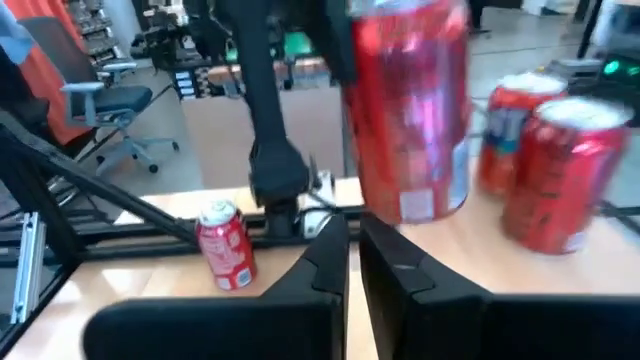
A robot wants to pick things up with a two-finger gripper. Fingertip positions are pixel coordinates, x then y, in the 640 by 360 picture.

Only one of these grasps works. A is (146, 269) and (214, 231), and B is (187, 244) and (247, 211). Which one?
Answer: B

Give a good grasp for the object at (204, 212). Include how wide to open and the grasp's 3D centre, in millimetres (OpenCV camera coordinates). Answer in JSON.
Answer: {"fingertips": [[189, 241], [251, 219]], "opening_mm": 84, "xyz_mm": [-129, 67, 431]}

